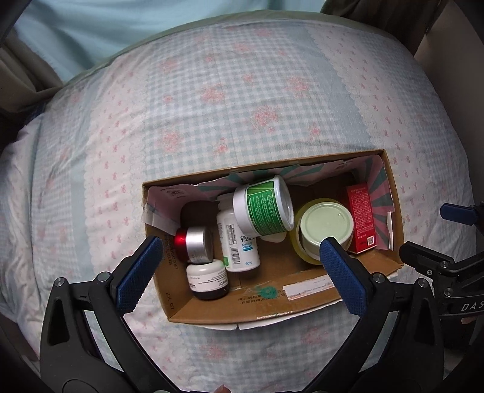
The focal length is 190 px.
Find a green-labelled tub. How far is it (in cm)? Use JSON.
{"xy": [263, 209], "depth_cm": 19.4}
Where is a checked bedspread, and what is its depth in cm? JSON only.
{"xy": [242, 105], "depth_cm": 31.2}
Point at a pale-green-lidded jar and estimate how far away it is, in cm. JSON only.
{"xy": [328, 225], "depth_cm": 20.5}
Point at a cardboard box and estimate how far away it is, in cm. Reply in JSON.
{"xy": [211, 315], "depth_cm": 17.7}
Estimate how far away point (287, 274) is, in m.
0.254
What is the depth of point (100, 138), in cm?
32.0
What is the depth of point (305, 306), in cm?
16.4
